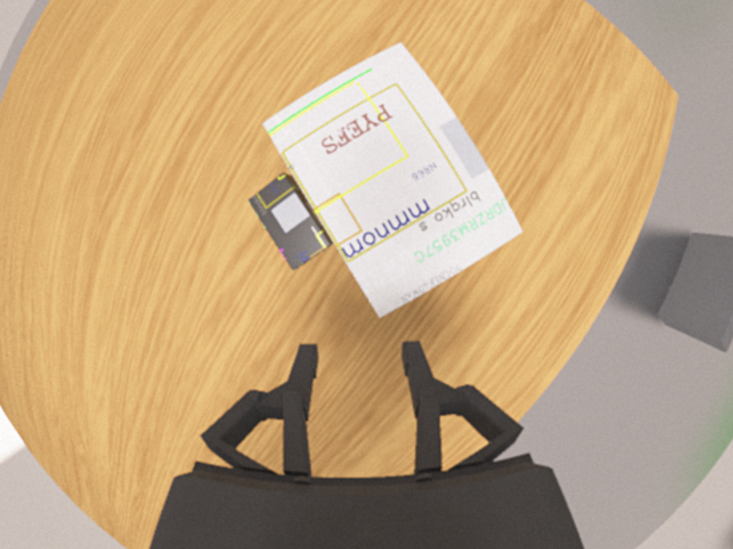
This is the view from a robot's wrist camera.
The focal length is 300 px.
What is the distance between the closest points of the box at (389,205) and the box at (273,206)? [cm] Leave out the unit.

0.8

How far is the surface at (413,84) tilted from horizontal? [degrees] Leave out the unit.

0

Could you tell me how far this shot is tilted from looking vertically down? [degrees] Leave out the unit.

11

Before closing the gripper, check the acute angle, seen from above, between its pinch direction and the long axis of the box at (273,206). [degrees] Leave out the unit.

57

